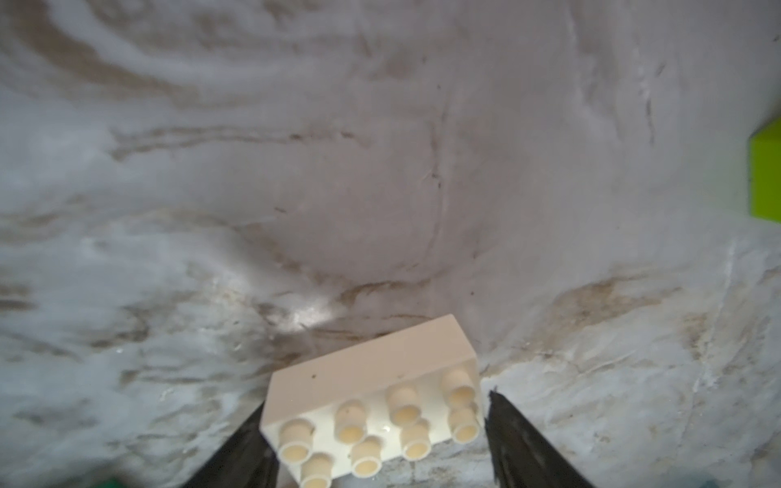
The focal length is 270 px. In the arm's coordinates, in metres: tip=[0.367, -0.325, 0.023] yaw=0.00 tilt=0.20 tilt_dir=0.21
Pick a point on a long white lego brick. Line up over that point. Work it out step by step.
Long white lego brick: pixel (371, 393)
Where the gripper would land: (381, 385)
Offset right in the picture ~ -0.007 m
Offset up in the picture ~ 0.024 m, after correcting for the viewing angle (in raw pixels, the point is below the landing spot)
Picture right, in the arm's axes = (cos(yaw), sin(yaw)) = (cos(0.00), sin(0.00)) = (1.000, 0.000)
Picture up, in the arm's axes = (-sin(yaw), cos(yaw)) = (0.000, 1.000)
Move = offset right * picture right + offset up * picture up = -0.007 * (1.000, 0.000) + 0.024 * (0.000, 1.000) = (-0.007, 0.024) m
Target = tip + move = (0.367, -0.325) + (-0.007, 0.024) = (0.360, -0.301) m
Length of the move = sqrt((-0.007)**2 + 0.024**2) = 0.025 m
Lined up before the move (within 0.02 m)? 0.025 >= 0.02, so no
